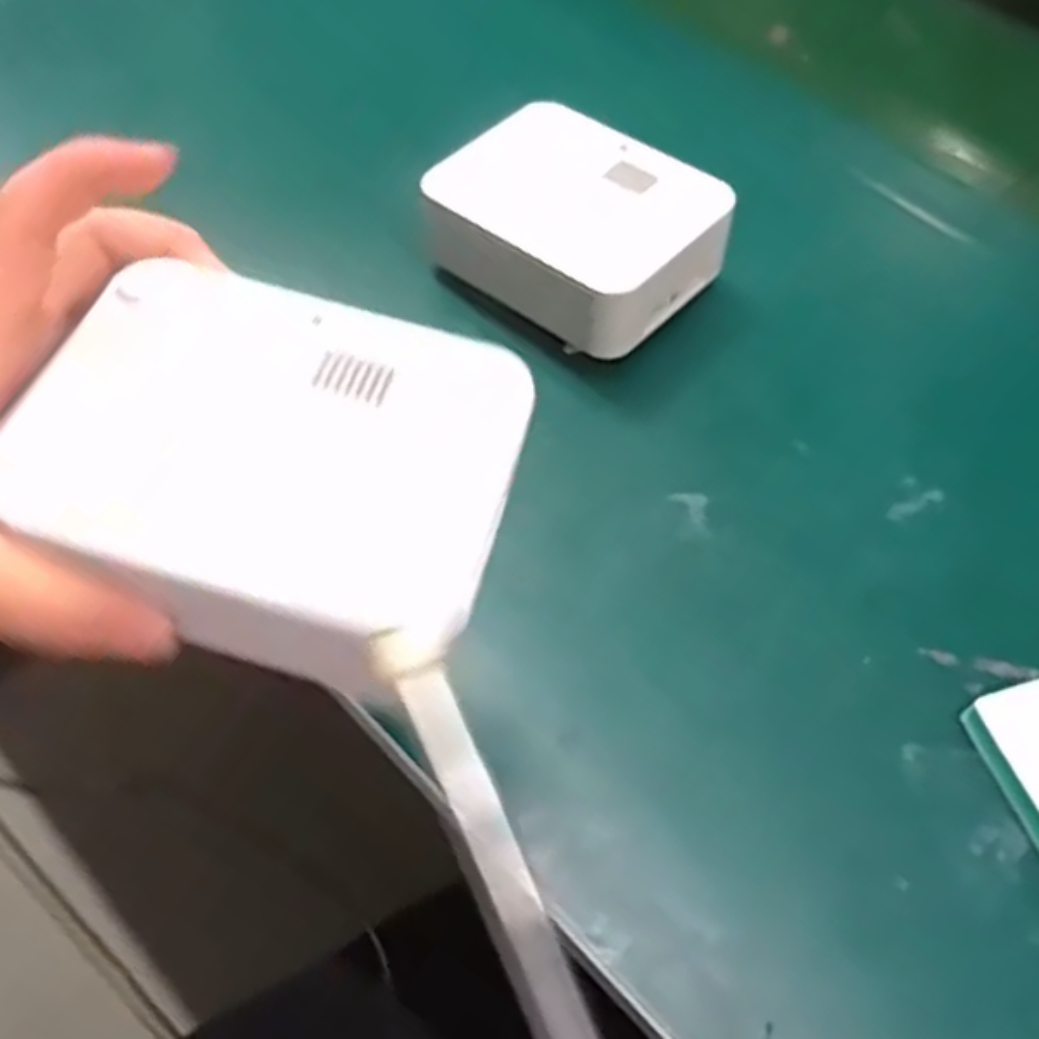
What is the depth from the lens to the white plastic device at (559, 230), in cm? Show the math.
Edges: (457, 148), (691, 300)
Physical span across the view ≈ 13.7 cm
Span in pixels = √((691 − 457)² + (300 − 148)²) = 279 px
Focal length ≈ 1070 px
Distance from the camera = focal length × physical span ÷ span in pixels = 1070 × 13.7 ÷ 279 = 52.5 cm
